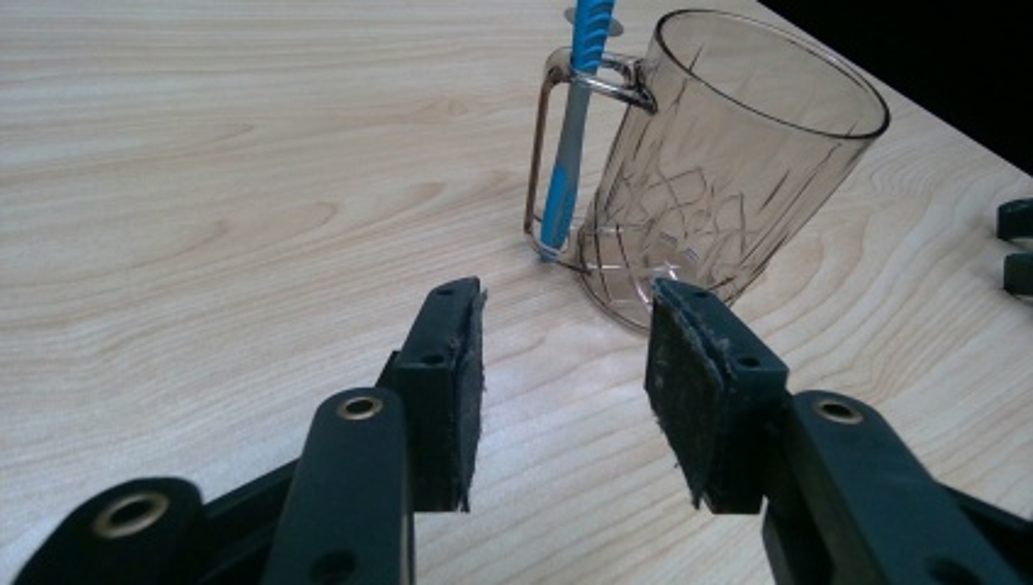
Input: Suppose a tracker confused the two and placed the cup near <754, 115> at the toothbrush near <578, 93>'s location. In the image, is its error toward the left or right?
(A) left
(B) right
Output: A
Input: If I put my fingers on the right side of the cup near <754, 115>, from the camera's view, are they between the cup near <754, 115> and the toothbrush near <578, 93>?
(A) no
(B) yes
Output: A
